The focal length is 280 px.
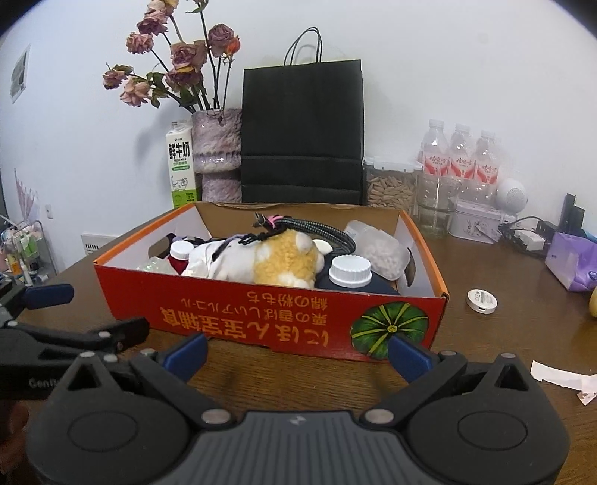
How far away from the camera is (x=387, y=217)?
1.236 feet

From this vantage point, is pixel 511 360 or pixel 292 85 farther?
pixel 292 85

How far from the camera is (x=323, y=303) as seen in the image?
0.630 ft

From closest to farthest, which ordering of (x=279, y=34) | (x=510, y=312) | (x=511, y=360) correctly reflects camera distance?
(x=511, y=360) → (x=510, y=312) → (x=279, y=34)

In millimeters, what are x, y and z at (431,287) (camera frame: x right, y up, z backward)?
(106, -14, -205)

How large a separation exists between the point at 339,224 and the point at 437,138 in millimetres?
324

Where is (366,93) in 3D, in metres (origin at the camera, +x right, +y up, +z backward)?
(0.149, 0.392, -0.513)

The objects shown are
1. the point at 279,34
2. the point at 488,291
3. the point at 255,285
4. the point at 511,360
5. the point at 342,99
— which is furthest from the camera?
the point at 279,34

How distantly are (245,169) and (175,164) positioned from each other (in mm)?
209

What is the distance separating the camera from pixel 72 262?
3.840 ft

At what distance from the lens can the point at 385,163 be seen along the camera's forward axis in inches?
18.58

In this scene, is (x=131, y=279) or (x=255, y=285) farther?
(x=131, y=279)

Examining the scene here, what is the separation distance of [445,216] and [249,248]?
0.379 meters

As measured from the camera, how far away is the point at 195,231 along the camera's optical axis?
0.410m

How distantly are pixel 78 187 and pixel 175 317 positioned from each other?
1176 mm

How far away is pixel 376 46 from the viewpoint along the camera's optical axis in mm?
449

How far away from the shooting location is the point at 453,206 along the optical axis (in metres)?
0.460

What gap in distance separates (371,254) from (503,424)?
0.260 meters

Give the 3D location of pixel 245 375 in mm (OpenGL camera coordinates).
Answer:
(-43, -84, -208)

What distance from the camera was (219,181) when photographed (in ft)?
1.956

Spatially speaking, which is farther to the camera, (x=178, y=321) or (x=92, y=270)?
(x=92, y=270)

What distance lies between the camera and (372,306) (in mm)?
186

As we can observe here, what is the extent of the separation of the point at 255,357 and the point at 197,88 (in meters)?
0.562
